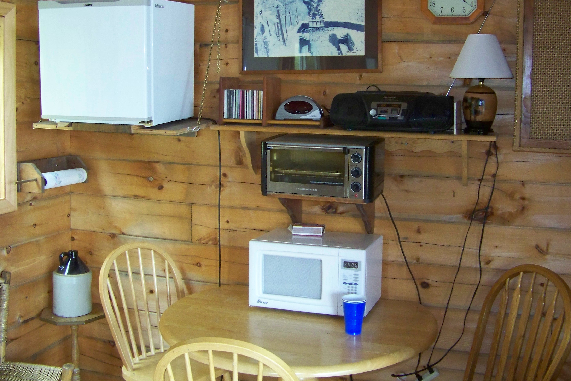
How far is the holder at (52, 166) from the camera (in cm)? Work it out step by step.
Edges: (16, 181), (88, 170)
Real span ≈ 34.5 cm
Span in pixels = √((88 − 16)² + (181 − 170)²) = 73 px
Focal length ≈ 660 px
Distance from the camera = focal length × real span ÷ span in pixels = 660 × 34.5 ÷ 73 = 311.9 cm
